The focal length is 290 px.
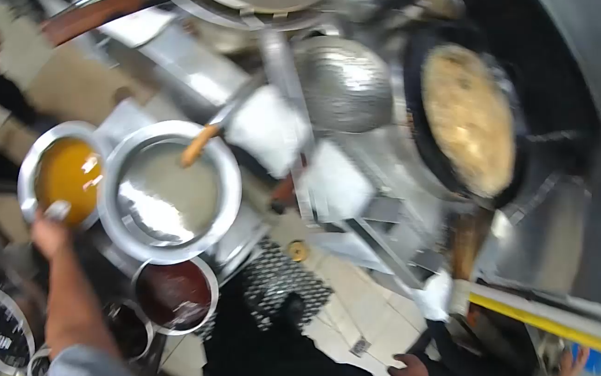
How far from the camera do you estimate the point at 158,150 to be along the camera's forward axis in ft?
1.999

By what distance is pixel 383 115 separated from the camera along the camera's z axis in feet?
1.942

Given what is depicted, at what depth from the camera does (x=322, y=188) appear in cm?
55.1

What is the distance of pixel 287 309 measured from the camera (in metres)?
1.192

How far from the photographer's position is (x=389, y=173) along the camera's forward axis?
651 millimetres

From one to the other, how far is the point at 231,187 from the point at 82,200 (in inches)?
17.08

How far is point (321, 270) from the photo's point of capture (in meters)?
1.340

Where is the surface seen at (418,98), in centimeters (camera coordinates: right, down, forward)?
(24.8, -19.4, 54.2)

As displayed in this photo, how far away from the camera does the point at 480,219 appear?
660mm

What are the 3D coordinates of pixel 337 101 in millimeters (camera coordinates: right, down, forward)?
(83, -188, 596)

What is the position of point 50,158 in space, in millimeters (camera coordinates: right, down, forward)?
(-618, -107, 512)

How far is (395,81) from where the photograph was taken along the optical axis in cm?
56.6

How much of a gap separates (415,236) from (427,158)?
6.74 inches

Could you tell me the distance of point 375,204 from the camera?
51.4cm
